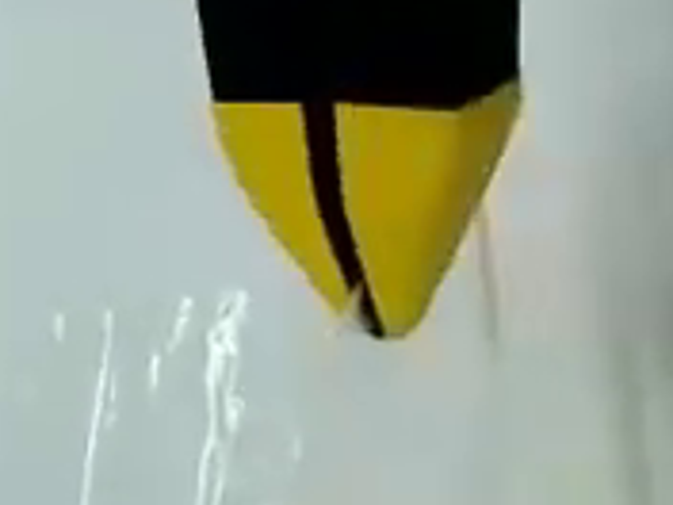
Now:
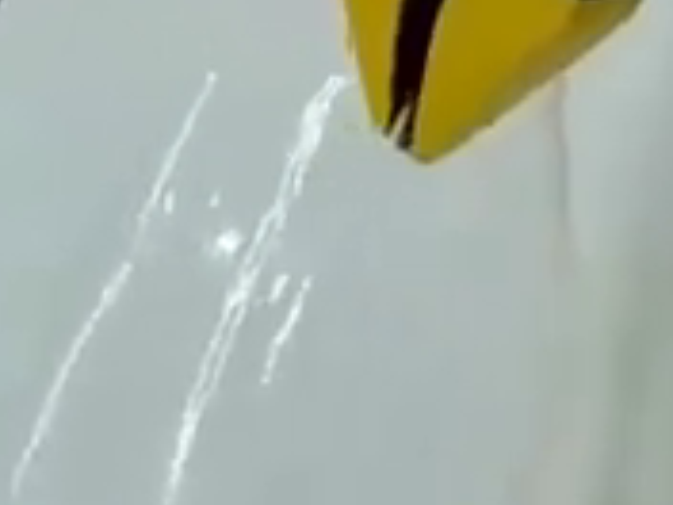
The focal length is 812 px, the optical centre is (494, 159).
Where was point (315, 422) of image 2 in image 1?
out of view
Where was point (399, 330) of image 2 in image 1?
[181, 462]
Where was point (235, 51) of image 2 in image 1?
[31, 248]
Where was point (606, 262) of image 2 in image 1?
[327, 369]
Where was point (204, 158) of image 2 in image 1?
[20, 347]
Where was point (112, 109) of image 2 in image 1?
out of view
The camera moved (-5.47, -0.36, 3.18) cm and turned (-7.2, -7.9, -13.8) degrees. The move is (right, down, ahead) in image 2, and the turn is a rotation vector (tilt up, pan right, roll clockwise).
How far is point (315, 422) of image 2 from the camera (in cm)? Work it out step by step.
In image 1: out of view, so can't triangulate
Estimated depth ≈ 20.4 cm
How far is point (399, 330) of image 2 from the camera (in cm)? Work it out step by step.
In image 1: (181, 462)
Lens distortion: too large to triangulate
Estimated depth ≈ 21.2 cm
